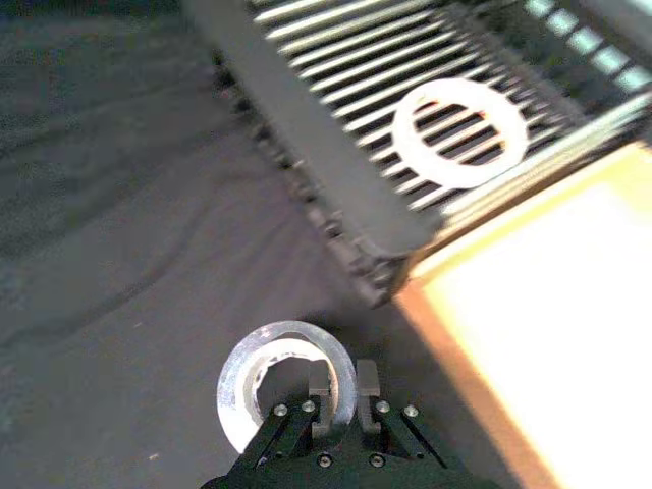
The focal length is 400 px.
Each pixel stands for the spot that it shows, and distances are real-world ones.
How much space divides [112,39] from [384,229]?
0.319 metres

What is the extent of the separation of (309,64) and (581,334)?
0.924ft

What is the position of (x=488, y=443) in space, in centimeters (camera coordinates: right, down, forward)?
(8.7, 10.6, 21.8)

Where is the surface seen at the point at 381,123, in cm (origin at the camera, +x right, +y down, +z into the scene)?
(4.1, -9.8, 30.8)

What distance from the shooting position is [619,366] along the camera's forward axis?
0.241 meters

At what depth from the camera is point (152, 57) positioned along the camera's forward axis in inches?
13.14

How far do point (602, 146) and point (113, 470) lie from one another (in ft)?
1.155

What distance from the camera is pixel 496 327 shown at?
247mm

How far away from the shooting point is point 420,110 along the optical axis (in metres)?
0.311

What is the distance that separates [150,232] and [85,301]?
56 mm

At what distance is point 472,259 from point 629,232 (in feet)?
0.406

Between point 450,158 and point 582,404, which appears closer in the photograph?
point 582,404

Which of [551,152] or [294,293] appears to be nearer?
[551,152]

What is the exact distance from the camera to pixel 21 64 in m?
0.320

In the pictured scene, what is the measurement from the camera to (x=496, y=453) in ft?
0.709

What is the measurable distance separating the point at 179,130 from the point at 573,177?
0.275 meters

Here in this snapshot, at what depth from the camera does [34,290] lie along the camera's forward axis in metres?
0.239

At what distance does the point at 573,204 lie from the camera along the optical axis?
0.293m

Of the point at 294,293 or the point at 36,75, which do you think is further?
the point at 36,75

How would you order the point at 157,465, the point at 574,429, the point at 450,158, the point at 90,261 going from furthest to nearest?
the point at 450,158 > the point at 90,261 > the point at 574,429 > the point at 157,465

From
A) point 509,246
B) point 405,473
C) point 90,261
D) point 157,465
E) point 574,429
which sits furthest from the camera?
point 509,246

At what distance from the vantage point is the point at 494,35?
0.345 meters

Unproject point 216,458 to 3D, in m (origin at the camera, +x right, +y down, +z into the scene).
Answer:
(-0.058, 0.108, 0.206)
